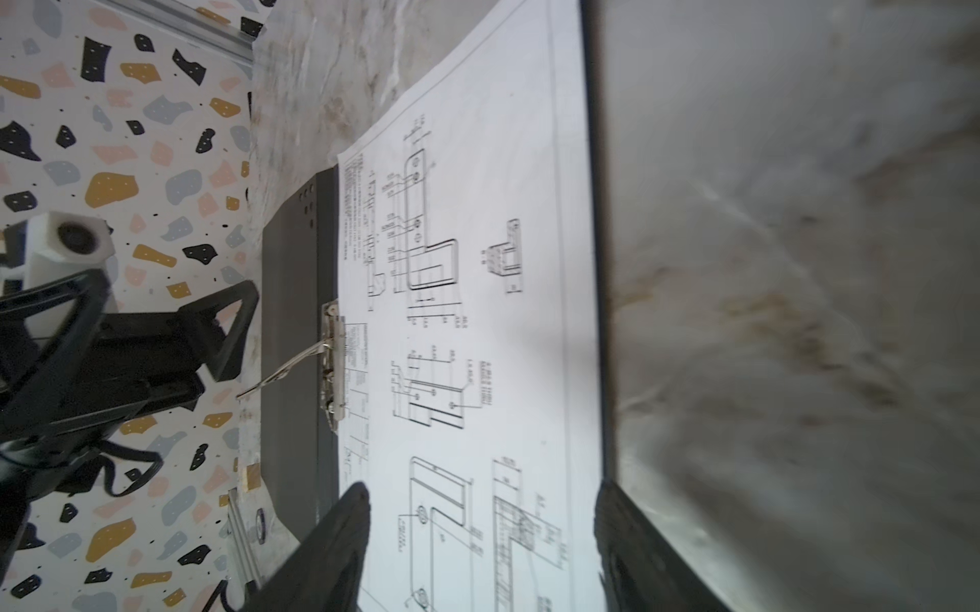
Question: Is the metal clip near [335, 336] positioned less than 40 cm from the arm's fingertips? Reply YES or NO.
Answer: YES

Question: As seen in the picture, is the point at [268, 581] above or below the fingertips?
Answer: below

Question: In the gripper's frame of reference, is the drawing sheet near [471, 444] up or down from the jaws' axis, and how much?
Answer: down: 4 cm

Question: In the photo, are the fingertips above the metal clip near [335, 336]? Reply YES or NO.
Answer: NO

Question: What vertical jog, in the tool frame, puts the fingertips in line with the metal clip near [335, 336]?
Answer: down: 5 cm

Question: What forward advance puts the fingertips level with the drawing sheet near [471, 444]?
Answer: 5 cm

